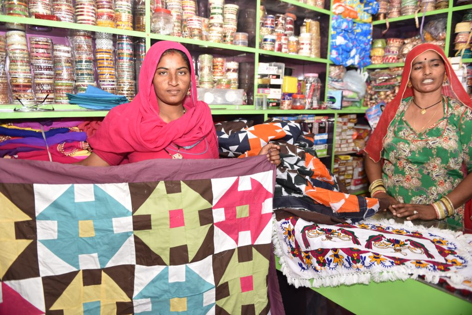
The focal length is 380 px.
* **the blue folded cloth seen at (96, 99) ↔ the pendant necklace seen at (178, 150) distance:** 0.37 meters
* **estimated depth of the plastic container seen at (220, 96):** 1.75 meters
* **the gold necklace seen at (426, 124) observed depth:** 1.52 meters
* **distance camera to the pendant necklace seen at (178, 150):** 1.33 meters
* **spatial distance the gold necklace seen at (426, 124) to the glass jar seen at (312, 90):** 0.70 meters
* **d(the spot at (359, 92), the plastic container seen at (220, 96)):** 1.05 meters
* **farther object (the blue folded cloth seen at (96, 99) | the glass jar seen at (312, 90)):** the glass jar
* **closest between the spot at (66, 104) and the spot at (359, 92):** the spot at (66, 104)
